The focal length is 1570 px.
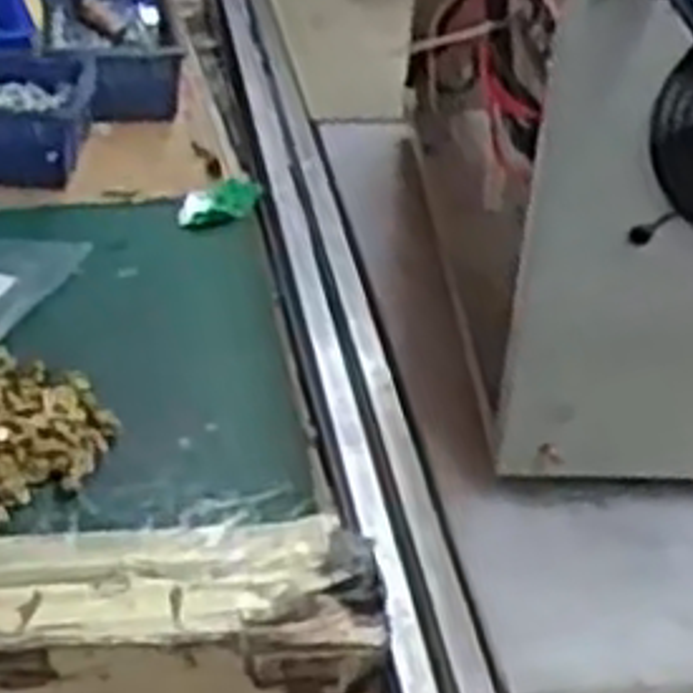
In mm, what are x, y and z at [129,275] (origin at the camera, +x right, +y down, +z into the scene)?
(-126, -41, 914)

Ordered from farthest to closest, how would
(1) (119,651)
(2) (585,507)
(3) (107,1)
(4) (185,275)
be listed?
(3) (107,1) → (4) (185,275) → (2) (585,507) → (1) (119,651)

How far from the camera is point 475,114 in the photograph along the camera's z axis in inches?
44.87

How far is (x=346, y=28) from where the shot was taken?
135.6 cm

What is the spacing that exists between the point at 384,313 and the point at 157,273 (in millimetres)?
135

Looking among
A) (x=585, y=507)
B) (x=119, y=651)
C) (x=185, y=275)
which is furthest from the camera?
(x=185, y=275)

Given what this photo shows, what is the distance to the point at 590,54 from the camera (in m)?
0.670

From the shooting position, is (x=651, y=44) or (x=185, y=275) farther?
(x=185, y=275)

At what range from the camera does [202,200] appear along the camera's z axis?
0.995m

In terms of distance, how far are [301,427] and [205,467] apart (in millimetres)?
62

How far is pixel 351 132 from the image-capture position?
1.160 m

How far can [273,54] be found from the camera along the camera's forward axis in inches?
52.69

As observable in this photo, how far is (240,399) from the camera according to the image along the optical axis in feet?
2.644

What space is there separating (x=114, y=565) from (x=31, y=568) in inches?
1.41

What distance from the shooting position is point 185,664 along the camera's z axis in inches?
25.75

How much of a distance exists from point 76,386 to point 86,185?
253 millimetres

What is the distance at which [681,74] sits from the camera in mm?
665

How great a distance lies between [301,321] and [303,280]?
44mm

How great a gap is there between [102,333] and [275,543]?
20.5 cm

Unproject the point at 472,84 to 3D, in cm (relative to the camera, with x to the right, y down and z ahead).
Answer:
(9.0, -18.6, 112.8)

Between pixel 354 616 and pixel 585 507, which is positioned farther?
pixel 585 507

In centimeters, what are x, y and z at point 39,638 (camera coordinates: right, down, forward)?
(-12.6, 12.0, 63.9)

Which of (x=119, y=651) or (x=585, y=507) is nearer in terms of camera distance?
(x=119, y=651)
